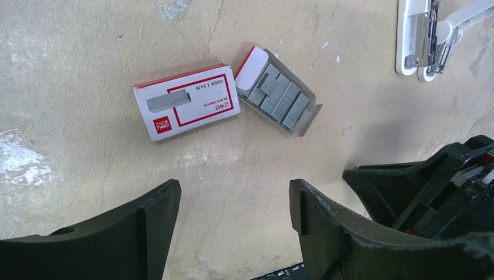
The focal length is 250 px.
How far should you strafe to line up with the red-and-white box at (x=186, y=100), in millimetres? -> 37 mm left
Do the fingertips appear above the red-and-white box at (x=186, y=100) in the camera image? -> no
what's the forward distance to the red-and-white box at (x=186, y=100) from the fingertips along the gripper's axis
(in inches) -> around 2.2 in
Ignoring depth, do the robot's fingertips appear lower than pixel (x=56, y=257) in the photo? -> no
